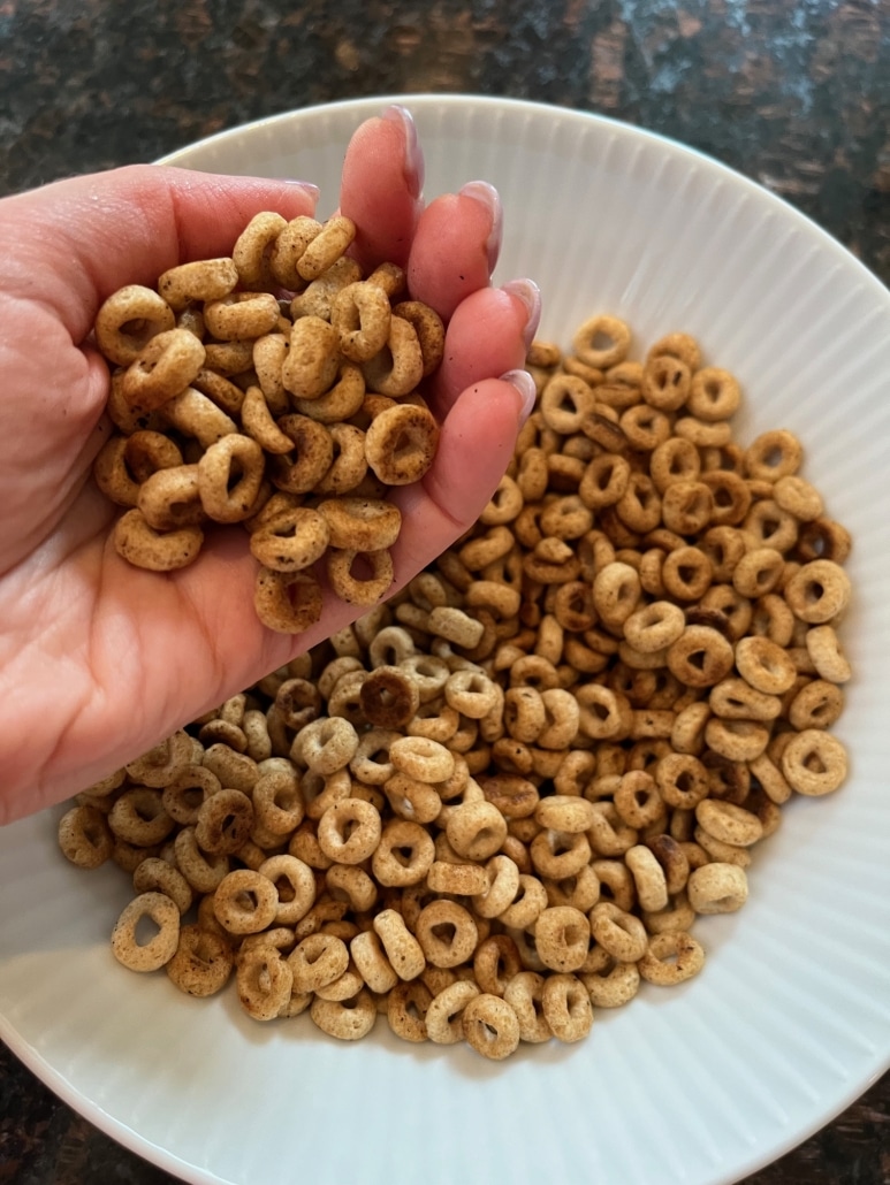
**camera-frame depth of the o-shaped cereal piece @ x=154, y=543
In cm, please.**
Depth: 19.7 cm.

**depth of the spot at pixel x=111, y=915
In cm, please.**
Depth: 22.3 cm.

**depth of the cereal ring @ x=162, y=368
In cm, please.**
Depth: 19.2 cm.

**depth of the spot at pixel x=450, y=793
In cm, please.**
Depth: 23.0 cm.

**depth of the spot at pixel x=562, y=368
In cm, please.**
Depth: 27.2 cm.

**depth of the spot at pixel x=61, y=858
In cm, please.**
Depth: 22.3 cm.

